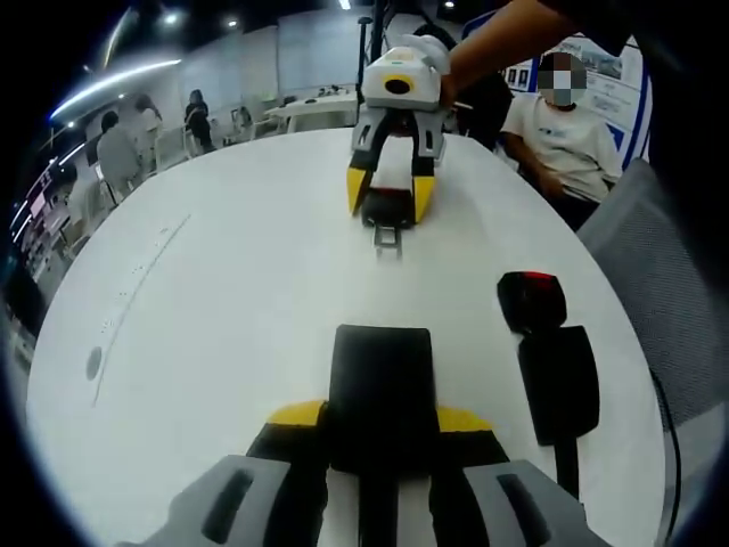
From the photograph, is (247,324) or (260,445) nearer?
(260,445)

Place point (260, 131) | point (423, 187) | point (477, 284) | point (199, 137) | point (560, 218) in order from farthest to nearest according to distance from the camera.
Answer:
1. point (199, 137)
2. point (260, 131)
3. point (560, 218)
4. point (423, 187)
5. point (477, 284)

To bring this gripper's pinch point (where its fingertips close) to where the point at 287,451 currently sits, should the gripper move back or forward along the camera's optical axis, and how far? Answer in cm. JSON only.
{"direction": "back", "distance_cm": 5.0}

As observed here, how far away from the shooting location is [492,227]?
243mm

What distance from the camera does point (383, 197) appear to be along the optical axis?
227 mm

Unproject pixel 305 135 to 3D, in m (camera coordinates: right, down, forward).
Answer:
(-0.189, -0.427, 0.533)

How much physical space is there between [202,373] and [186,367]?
18 millimetres

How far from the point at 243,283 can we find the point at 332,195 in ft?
0.52

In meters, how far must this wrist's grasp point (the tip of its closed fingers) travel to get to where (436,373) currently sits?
0.04

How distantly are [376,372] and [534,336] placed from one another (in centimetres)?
11.2

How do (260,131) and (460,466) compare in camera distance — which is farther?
(260,131)

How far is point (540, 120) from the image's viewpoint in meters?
0.54

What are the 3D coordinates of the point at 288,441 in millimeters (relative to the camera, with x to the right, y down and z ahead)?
(-32, 55, 72)

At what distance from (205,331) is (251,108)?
265.1 cm

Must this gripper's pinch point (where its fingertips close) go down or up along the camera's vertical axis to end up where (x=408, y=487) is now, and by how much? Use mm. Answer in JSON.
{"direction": "down", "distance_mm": 38}

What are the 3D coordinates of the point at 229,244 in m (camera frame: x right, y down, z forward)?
(-0.153, -0.050, 0.215)

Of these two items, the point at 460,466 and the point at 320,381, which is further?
the point at 320,381

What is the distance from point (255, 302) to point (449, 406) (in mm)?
153

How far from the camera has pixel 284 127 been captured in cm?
177.0

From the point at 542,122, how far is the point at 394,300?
0.92 m

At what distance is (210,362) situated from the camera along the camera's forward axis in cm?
13.2

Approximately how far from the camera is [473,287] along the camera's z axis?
0.598 ft

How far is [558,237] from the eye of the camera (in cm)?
24.4

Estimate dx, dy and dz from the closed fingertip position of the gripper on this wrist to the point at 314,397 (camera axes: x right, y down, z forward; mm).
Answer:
(-38, 1, 10)

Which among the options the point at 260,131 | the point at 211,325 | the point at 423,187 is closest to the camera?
the point at 211,325

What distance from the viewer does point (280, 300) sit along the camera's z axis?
6.69 inches

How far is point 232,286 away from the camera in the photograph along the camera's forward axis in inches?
7.01
